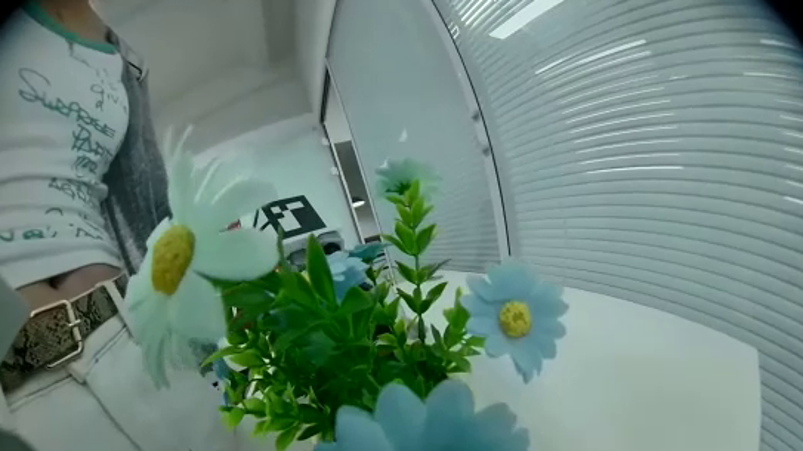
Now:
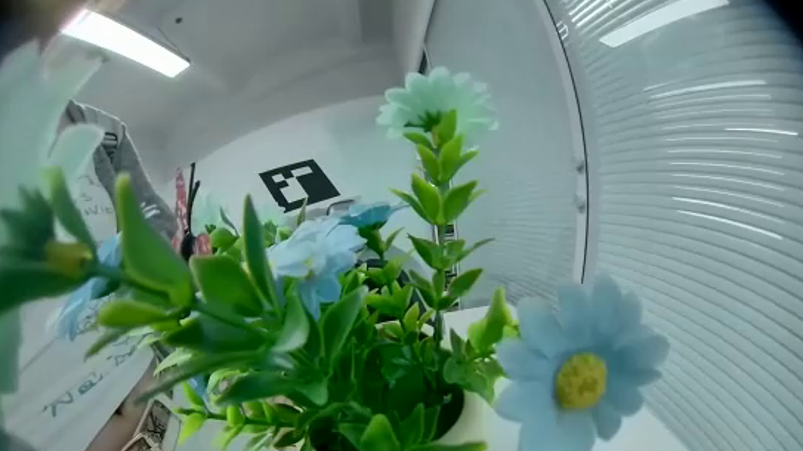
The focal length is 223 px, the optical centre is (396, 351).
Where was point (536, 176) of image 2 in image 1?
[440, 144]
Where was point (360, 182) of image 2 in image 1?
hidden
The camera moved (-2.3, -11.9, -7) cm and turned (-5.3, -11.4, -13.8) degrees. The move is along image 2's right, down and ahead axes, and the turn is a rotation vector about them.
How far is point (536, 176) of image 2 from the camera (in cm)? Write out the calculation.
Match in image 1: (440, 144)
Lens distortion: too large to triangulate
Depth ≈ 53.1 cm
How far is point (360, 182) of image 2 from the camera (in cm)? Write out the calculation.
Match in image 1: hidden, so can't triangulate
Depth ≈ 198.5 cm
